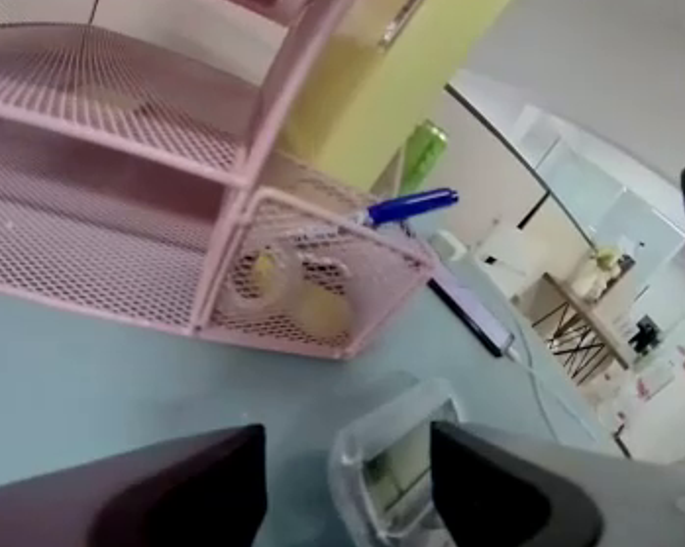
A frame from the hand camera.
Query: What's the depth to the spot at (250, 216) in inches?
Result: 3.8 inches
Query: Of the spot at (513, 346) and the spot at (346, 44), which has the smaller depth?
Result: The spot at (346, 44)
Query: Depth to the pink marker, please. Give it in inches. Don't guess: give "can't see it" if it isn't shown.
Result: can't see it
